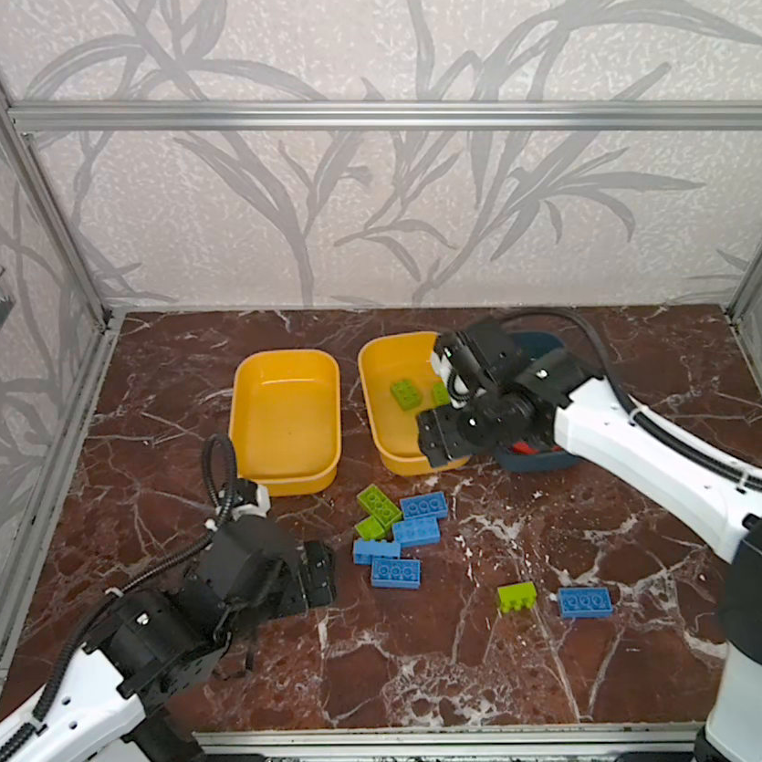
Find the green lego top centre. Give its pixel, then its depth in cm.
(381, 511), 95.3 cm
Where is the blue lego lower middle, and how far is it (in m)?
(386, 572), 0.901 m
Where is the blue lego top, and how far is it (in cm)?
(418, 506), 95.5 cm
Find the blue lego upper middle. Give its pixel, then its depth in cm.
(413, 528), 93.9 cm
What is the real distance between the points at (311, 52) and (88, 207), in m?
0.457
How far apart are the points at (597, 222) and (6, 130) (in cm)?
91.9
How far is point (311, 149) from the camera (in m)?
1.027
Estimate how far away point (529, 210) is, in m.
1.119
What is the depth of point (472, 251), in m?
1.184
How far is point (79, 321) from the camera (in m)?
1.229
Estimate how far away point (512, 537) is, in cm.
95.2
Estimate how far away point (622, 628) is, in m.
0.867
